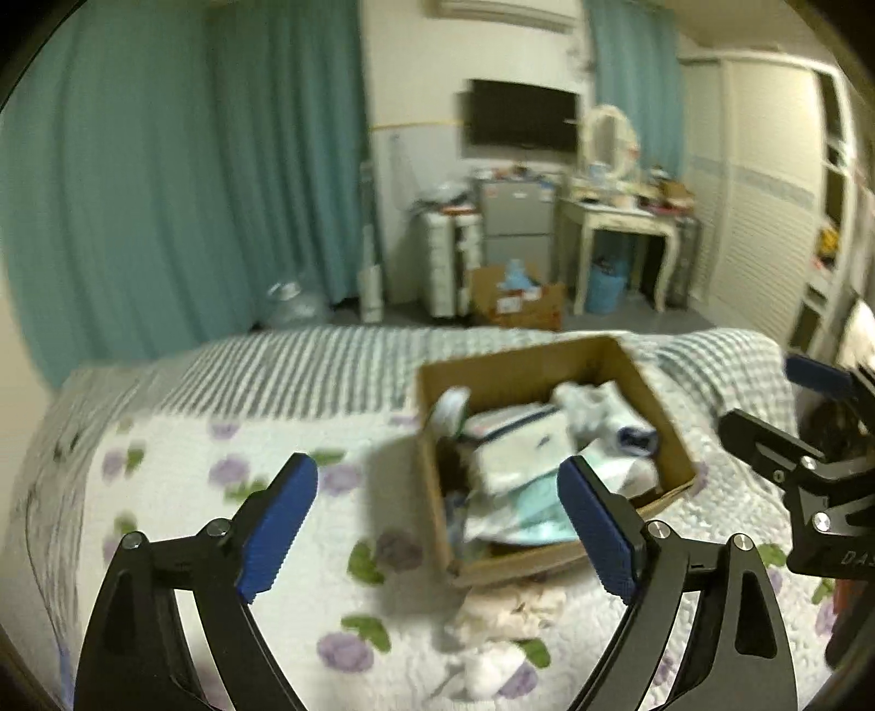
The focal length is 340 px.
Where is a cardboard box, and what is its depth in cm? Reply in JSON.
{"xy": [539, 307], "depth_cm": 152.6}
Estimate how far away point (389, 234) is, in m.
1.942
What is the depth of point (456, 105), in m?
1.512
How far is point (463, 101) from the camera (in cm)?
149.7
